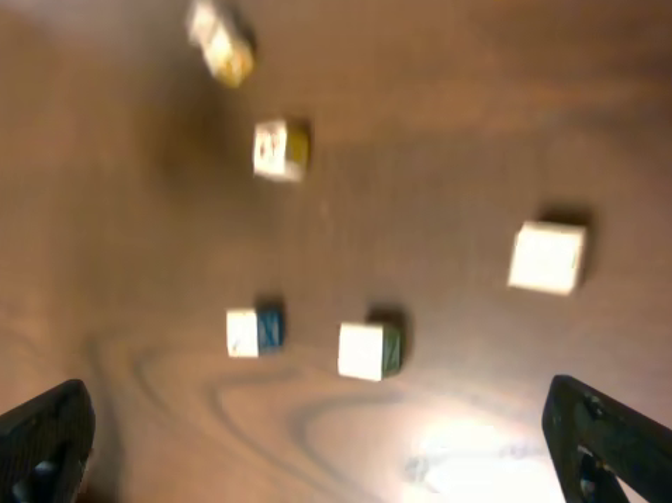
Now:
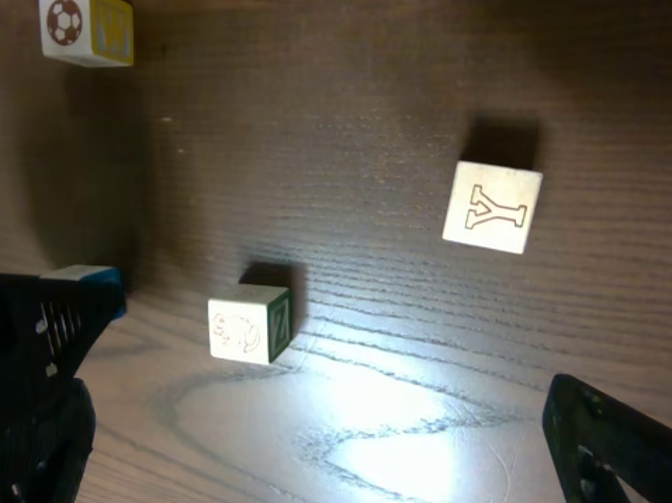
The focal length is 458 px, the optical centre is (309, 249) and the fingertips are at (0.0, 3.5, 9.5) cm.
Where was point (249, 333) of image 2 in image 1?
[367, 352]
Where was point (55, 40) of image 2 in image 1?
[263, 160]
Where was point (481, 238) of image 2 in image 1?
[537, 280]
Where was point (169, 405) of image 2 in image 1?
[301, 424]
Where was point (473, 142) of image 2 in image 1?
[540, 217]
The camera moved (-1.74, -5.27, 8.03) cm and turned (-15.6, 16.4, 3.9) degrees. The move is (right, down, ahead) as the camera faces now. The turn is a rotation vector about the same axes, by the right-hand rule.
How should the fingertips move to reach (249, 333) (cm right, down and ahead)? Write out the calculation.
In image 1: (367, 352)
Lens distortion: small
Corrected for the turn = (367, 352) rotated by (15.6, -16.4, -3.9) degrees = (237, 225)
Disparity in y = 225 - 333 = -108 px
Pixels from centre = 225 - 249 = -24 px
Depth = (focal length * move down - pixels from centre * move ahead) / disparity = (458 * (-5.27) - (-24) * 8.03) / (-108) = (-2413.66 - (-192.72)) / (-108) = -2220.94 / (-108) = 20.6 cm
Right of the camera = (x - centre x) * depth / focal length = (249 - 309) * 20.6 / 458 = -2.7 cm
Down from the camera = (y - centre y) * depth / focal length = (333 - 249) * 20.6 / 458 = 3.8 cm
Offset = (right, down, depth) - fingertips = (-2.7, 3.8, 20.6) - (0.0, 3.5, 9.5) = (-2.7, 0.3, 11.1) cm
If I closed now, would that point be between the fingertips? no
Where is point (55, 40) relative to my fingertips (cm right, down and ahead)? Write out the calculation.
In image 1: (263, 160)
Lens distortion: too large to triangulate
Depth by eye ~ 21.3 cm
Right of the camera ~ -12.0 cm
Down from the camera ~ -9.9 cm
Offset = (right, down, depth) - fingertips = (-12.0, -9.9, 21.3) - (0.0, 3.5, 9.5) = (-12.0, -13.4, 11.8) cm
If I closed now, would that point be between the fingertips? no
